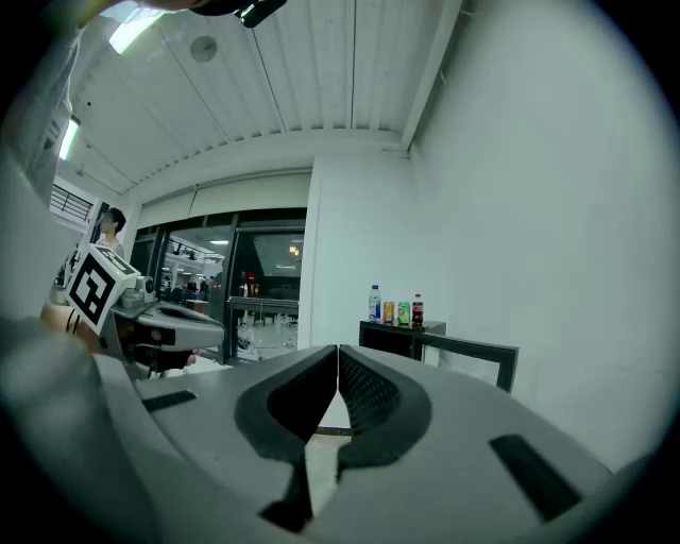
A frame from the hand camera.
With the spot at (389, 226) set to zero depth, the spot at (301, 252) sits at 0.27 m.
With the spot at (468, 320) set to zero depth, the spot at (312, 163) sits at 0.79 m.
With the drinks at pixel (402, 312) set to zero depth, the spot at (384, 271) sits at 0.43 m.
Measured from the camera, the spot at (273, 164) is 1.56 m away.
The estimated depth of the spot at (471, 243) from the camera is 0.80 m.
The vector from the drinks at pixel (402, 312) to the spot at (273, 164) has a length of 1.95 m.
